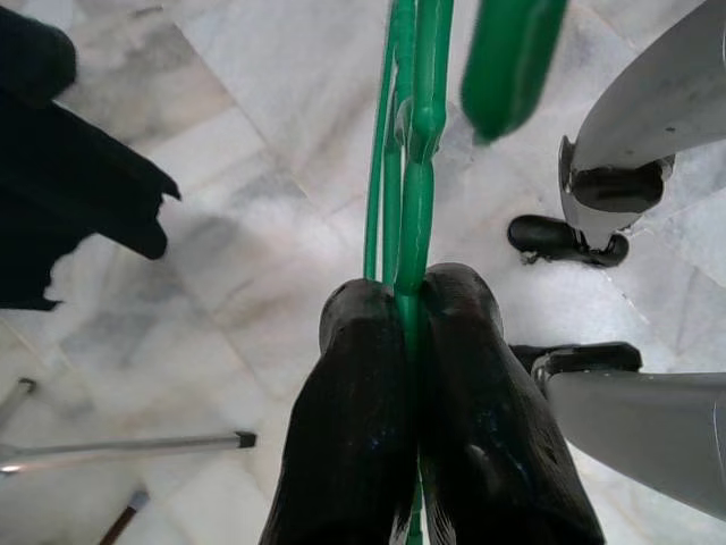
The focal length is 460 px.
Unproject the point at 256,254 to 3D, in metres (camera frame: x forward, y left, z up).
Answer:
(0.853, 0.208, 0.034)

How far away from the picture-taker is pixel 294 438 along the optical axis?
63 millimetres

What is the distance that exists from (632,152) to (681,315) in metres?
0.472

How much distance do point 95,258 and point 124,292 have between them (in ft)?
0.310

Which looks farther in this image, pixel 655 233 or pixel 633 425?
pixel 655 233

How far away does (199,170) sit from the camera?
89.1 cm

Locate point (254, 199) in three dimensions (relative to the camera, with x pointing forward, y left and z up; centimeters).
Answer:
(86.6, 21.5, 13.9)

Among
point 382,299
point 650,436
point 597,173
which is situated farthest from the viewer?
point 597,173

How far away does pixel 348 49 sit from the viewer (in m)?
0.874

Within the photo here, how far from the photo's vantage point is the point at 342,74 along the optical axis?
86.9 cm

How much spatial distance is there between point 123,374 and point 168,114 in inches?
20.31

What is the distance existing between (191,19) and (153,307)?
58.7 cm

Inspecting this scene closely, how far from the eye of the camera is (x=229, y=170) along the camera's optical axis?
880 mm

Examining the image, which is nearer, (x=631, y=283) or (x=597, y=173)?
(x=597, y=173)

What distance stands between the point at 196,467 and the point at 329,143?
63.6 cm

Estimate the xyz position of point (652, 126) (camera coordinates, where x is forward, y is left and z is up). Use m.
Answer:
(0.320, -0.197, 0.102)

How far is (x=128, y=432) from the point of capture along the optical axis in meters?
0.859

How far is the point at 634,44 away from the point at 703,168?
238 millimetres

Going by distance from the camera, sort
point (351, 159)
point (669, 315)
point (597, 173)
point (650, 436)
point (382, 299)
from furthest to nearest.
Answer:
point (351, 159) > point (669, 315) > point (597, 173) > point (650, 436) > point (382, 299)

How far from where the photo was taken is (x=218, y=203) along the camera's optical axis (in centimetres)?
87.7

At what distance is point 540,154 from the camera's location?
771mm

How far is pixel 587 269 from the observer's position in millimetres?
737

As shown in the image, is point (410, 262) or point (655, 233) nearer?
point (410, 262)
